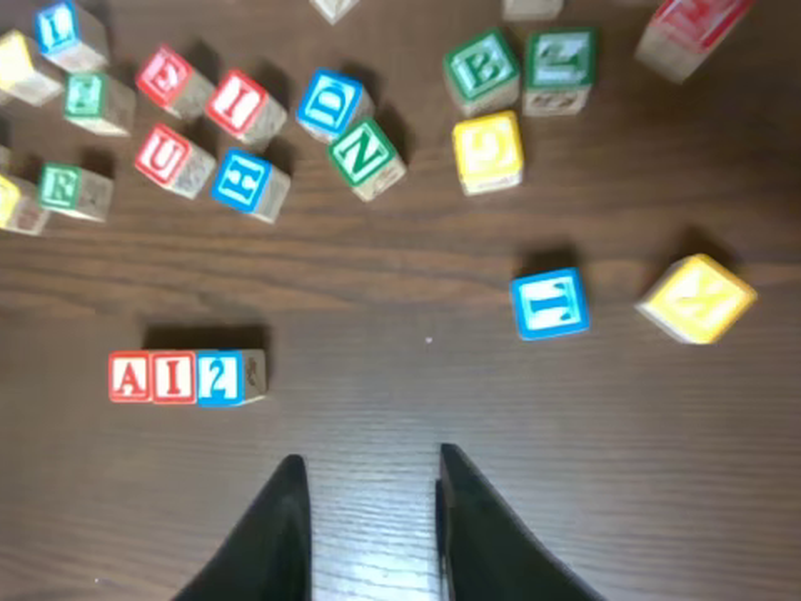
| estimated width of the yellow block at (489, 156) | 3 cm |
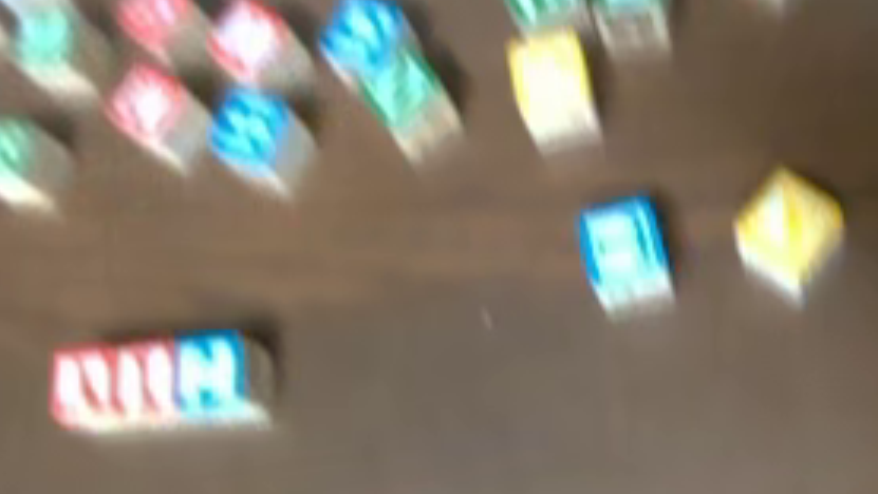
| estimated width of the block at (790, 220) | 4 cm |
